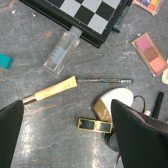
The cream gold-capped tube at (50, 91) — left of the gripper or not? yes
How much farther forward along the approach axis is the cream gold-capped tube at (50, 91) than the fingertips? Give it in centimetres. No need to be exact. The along-axis distance from the fingertips to the cream gold-capped tube at (50, 91) works out to 12 centimetres.
